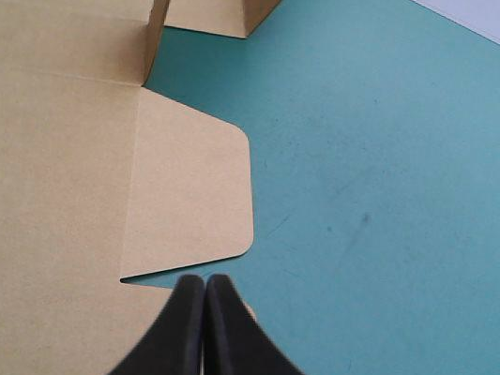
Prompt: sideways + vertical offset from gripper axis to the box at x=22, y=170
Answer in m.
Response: left 0.136 and down 0.040

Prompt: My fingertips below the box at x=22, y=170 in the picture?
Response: yes

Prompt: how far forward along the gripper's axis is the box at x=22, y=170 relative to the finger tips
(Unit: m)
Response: 0.232

